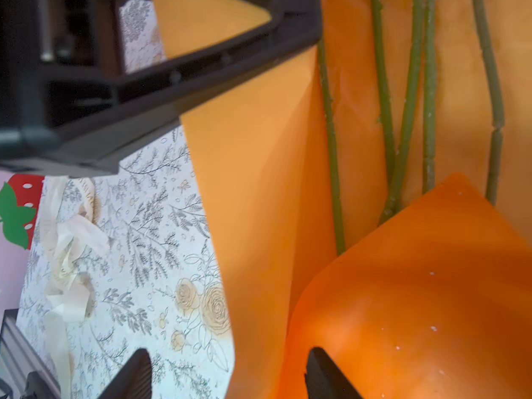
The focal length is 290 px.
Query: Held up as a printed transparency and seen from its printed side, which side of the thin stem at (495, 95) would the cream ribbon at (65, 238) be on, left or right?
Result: left
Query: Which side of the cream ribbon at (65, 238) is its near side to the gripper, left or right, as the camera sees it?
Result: right
